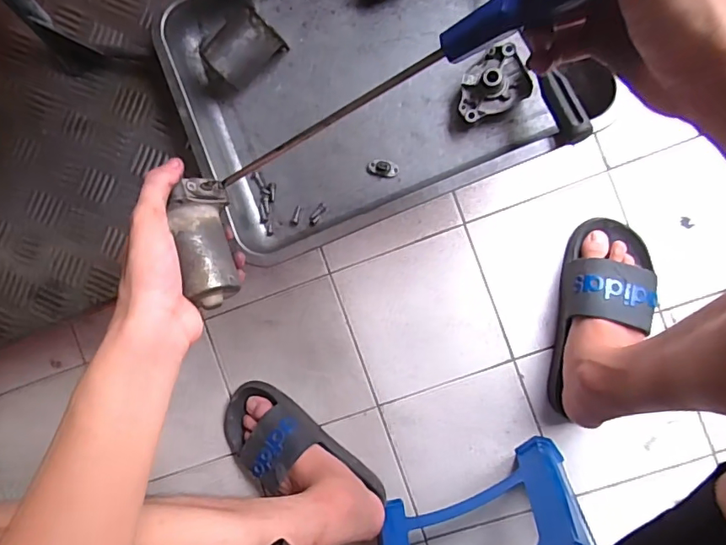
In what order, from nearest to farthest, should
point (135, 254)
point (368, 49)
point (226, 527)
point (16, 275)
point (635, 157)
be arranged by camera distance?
1. point (135, 254)
2. point (226, 527)
3. point (368, 49)
4. point (16, 275)
5. point (635, 157)

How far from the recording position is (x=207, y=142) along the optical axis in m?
0.49

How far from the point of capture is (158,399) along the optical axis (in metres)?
0.32

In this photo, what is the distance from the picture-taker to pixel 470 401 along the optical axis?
69.1cm

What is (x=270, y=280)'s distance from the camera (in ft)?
2.33

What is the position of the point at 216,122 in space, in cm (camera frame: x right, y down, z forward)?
(-15.4, -15.7, 52.2)

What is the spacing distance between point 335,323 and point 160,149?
0.32 m

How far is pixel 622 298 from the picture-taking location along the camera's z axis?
0.61 m

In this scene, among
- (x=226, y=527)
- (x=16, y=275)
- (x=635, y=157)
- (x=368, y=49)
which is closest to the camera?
(x=226, y=527)

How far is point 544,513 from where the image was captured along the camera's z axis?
532 millimetres

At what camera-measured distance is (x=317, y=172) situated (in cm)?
52.2

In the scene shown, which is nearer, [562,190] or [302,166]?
[302,166]

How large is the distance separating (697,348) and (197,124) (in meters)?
0.50

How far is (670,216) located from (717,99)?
53.5 cm

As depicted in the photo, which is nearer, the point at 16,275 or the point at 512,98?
the point at 512,98

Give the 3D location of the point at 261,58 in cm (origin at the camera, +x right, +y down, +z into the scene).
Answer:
(-10.0, -21.1, 49.2)

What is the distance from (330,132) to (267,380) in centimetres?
37.7

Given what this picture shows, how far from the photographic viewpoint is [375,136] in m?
0.51

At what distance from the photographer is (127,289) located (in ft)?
1.06

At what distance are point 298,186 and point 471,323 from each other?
0.32 meters

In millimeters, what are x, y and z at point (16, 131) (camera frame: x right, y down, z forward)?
(-399, -163, 573)

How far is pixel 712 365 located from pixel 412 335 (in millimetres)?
369

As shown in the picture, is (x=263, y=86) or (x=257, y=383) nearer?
(x=263, y=86)
